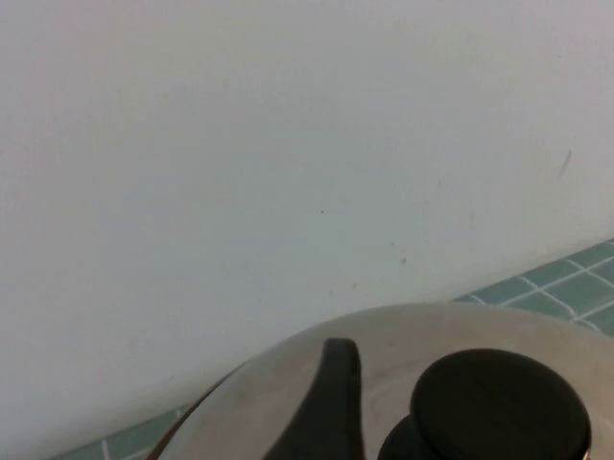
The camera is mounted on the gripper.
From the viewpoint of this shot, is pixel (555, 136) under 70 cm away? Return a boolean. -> True
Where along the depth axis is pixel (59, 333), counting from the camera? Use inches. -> Around 14.3 in.
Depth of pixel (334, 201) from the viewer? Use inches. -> Looks like 16.0 in.
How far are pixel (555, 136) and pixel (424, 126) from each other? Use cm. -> Around 13.0 cm.
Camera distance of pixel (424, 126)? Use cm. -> Pixel (424, 126) sits about 40.8 cm away.
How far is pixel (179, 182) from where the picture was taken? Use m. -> Looks like 0.349 m.
